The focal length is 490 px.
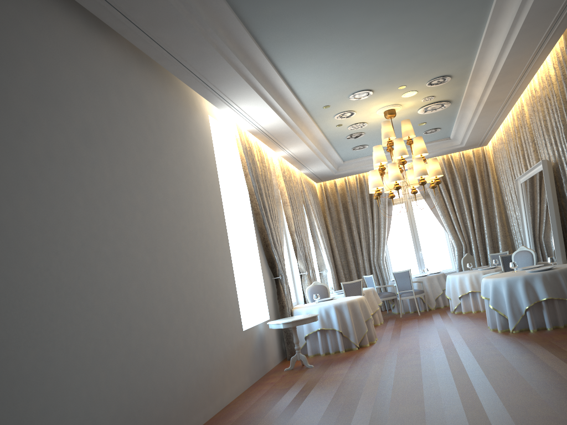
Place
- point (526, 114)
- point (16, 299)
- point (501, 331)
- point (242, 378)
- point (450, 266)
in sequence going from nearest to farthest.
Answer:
point (16, 299) < point (242, 378) < point (501, 331) < point (526, 114) < point (450, 266)

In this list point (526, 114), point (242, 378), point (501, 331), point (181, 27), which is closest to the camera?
point (181, 27)

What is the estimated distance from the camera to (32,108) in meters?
3.76

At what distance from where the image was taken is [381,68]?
7.59m

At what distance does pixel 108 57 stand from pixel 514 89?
7.30 metres

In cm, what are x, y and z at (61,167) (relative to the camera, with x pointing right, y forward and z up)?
(-178, 395, 36)

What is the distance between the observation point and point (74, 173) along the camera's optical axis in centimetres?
409

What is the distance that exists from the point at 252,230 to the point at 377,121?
383cm

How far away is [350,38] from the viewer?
6419 millimetres

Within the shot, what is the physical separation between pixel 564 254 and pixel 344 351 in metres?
4.04

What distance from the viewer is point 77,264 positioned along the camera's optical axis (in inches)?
153

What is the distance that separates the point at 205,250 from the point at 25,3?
3.43 m

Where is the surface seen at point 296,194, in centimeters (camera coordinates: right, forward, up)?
(31, 1181, 43)

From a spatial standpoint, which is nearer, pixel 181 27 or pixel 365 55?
pixel 181 27

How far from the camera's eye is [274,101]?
300 inches

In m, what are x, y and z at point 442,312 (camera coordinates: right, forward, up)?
(3.69, 11.41, -2.32)

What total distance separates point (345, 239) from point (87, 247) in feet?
36.2

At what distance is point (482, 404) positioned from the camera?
4.38 m

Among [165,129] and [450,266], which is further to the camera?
[450,266]

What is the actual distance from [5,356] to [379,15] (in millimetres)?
5249

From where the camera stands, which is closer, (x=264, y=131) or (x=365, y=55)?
(x=365, y=55)

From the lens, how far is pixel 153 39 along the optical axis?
16.7 ft

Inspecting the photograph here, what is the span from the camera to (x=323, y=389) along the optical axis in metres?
5.96
